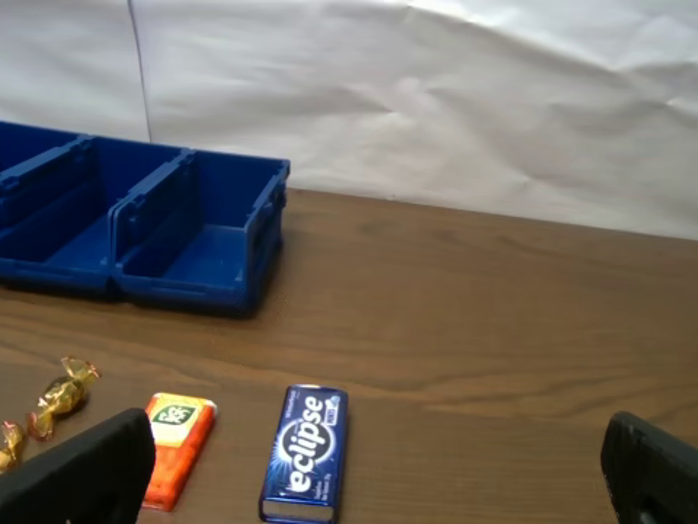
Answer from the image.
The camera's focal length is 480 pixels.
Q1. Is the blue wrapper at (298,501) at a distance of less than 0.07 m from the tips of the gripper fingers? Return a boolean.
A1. false

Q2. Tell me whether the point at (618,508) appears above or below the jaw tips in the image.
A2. The point at (618,508) appears below the jaw tips in the image.

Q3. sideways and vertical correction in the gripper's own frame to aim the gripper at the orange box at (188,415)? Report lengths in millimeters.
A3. To center the orange box at (188,415) on the tool axis, the gripper moves 111 mm left and 127 mm down.

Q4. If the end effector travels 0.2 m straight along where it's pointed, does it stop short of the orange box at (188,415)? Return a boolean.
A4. false

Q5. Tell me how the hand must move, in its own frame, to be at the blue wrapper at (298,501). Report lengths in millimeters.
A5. In gripper coordinates, the offset from the fingertips to the blue wrapper at (298,501) is 42 mm left, 135 mm down and 74 mm forward.

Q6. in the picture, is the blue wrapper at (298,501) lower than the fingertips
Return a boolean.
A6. True.

